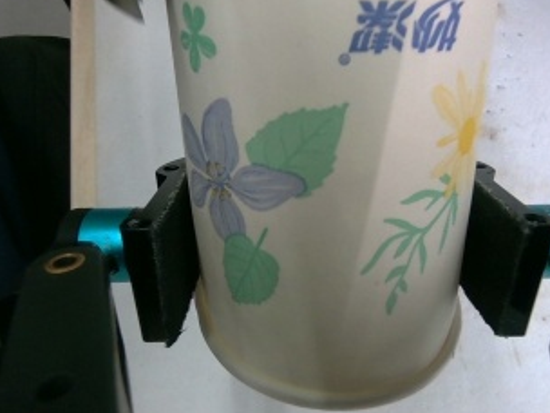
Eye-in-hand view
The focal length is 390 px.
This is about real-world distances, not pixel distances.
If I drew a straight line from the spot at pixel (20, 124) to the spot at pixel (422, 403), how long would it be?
~29.5 centimeters
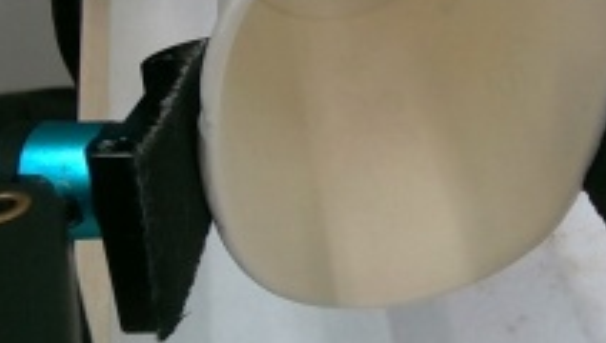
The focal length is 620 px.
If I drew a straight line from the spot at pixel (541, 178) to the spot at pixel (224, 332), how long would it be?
~12.4 centimeters
